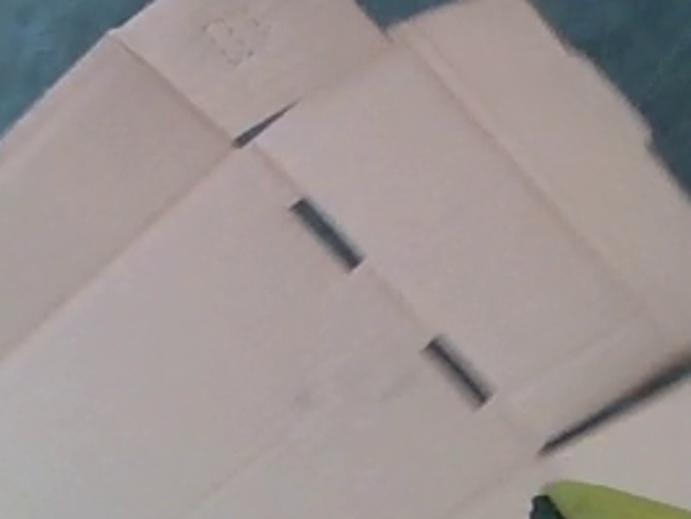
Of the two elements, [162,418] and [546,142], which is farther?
[162,418]

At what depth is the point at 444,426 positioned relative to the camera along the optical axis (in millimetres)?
247

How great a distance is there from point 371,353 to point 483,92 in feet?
0.222

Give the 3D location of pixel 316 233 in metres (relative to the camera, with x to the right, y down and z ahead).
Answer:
(-0.007, -0.006, 0.228)

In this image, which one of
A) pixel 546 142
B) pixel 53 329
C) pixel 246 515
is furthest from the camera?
pixel 246 515

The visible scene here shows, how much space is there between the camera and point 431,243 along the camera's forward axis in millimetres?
227

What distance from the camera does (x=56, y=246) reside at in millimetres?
223

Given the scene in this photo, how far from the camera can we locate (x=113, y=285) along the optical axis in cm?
23.0

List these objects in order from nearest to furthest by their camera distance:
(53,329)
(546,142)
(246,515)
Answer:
(546,142), (53,329), (246,515)

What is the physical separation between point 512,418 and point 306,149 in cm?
8.1

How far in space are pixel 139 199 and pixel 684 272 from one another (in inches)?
4.58

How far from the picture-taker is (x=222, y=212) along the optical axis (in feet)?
0.737

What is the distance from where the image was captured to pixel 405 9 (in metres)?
0.285

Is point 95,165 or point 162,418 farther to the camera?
point 162,418

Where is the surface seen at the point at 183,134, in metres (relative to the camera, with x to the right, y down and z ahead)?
(-0.035, -0.027, 0.215)

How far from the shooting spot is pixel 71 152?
212 millimetres

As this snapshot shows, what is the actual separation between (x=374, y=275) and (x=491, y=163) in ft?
0.121

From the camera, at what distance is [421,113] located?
211mm

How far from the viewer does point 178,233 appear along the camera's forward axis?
0.740ft

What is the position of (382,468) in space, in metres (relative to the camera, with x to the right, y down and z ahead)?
(0.008, 0.049, 0.250)

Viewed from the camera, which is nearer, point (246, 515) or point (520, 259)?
point (520, 259)

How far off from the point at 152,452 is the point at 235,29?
10.6cm

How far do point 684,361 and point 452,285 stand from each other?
5.4 centimetres
